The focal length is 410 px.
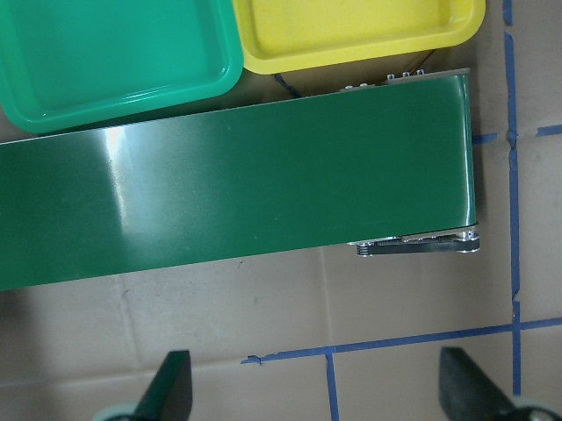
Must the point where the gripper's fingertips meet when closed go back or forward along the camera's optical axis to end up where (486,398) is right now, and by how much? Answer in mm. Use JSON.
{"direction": "back", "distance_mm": 48}

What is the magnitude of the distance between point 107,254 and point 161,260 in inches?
2.15

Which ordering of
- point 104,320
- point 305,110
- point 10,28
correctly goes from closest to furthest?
point 305,110, point 10,28, point 104,320

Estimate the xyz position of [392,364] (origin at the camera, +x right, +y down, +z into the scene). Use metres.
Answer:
(0.136, 0.201, 0.521)

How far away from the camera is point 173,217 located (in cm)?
40.8

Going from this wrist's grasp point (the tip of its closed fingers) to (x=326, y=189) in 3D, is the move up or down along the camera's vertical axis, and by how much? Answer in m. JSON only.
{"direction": "up", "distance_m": 0.078}

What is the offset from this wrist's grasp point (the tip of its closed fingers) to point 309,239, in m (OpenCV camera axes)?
(0.013, -0.028, 0.253)

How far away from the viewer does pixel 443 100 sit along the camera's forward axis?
0.387 m

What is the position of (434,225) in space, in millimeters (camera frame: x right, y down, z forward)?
(149, 18, 410)

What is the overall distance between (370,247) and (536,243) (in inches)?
8.60

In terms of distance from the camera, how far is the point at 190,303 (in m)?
0.504

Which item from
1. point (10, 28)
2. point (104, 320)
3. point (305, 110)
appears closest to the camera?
point (305, 110)

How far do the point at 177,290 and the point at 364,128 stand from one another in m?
0.296

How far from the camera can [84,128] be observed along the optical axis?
0.445m

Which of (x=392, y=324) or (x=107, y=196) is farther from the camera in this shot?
(x=392, y=324)

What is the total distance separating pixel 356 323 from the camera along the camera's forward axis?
0.510 metres

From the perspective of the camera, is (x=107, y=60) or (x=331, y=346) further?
(x=331, y=346)

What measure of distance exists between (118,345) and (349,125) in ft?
1.287

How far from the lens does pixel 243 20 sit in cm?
42.4

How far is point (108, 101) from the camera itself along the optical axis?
1.467ft

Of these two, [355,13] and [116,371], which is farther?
[116,371]

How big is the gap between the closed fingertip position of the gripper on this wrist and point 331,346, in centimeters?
37.8

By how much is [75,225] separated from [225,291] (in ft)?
0.611

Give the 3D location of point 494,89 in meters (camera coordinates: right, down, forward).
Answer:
(0.235, -0.134, 0.455)

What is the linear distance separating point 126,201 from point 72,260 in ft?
0.284

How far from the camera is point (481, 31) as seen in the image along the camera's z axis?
0.443m

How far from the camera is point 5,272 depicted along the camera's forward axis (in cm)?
41.7
